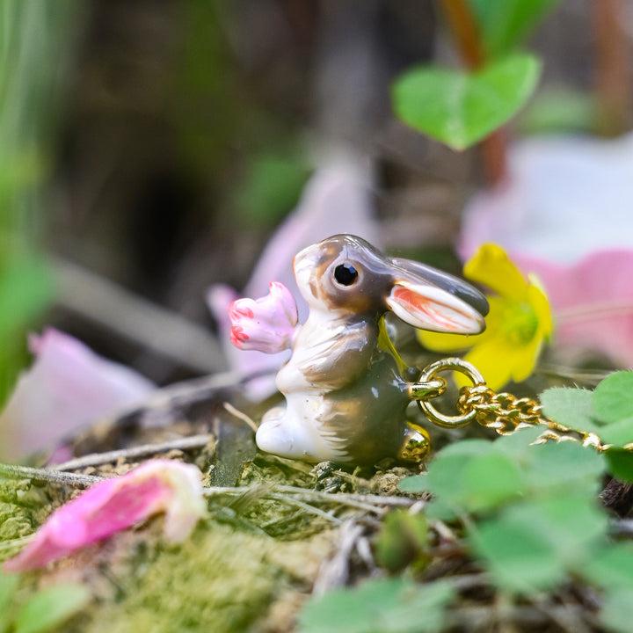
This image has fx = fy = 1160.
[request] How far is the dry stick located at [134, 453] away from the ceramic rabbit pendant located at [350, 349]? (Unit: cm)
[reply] approximately 2.0 centimeters
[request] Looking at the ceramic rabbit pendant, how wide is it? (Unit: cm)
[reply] approximately 1.6 centimeters
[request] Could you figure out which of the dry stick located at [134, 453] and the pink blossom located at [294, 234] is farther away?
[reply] the pink blossom
